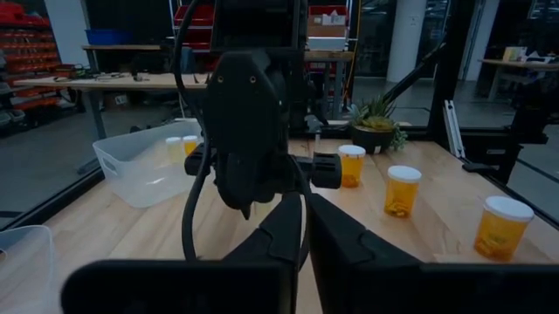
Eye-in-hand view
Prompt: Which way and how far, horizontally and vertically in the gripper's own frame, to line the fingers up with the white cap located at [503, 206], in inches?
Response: Right by 9.8 in and down by 4.3 in

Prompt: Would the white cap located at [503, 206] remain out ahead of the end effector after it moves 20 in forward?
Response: Nope

